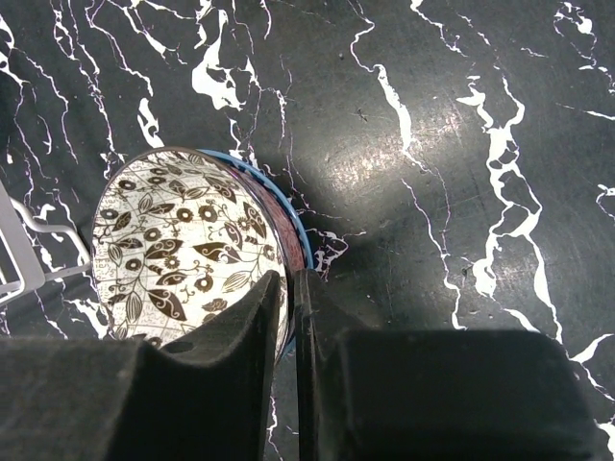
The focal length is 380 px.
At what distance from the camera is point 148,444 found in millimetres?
37

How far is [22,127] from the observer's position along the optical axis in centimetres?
26.9

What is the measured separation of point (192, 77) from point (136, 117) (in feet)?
0.156

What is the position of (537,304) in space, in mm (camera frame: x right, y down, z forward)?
(122, 38, 200)

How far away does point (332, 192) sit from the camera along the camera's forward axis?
8.64 inches

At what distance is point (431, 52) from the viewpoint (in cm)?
19.7

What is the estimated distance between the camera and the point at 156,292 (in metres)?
0.211

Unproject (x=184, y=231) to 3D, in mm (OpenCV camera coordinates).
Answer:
(-71, -1, 217)

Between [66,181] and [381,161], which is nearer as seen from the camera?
[381,161]

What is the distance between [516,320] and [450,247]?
5.3 centimetres

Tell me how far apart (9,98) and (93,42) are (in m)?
0.082

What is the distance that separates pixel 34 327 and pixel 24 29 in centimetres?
21.8

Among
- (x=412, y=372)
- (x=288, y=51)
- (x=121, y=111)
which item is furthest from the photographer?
(x=121, y=111)

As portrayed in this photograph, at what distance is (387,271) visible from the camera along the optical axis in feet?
0.713

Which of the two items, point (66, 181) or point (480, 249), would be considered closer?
point (480, 249)

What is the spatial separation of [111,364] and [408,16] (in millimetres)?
219

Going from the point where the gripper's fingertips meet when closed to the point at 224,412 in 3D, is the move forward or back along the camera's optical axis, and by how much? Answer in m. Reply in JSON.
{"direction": "back", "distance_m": 0.091}

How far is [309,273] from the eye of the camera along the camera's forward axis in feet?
0.450

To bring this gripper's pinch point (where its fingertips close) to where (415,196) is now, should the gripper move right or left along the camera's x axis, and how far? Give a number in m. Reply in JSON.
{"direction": "right", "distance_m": 0.067}

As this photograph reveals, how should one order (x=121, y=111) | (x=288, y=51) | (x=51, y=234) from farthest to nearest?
1. (x=51, y=234)
2. (x=121, y=111)
3. (x=288, y=51)

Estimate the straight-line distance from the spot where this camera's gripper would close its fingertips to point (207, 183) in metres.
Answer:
0.080

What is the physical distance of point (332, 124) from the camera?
214 mm

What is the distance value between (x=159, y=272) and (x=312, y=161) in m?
0.108

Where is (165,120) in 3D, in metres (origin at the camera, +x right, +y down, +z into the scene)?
(-0.091, -0.073, 0.240)

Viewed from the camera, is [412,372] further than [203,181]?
No

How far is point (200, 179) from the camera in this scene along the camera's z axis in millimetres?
196

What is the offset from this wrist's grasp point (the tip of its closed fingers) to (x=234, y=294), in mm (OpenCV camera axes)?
(-34, 18, 70)
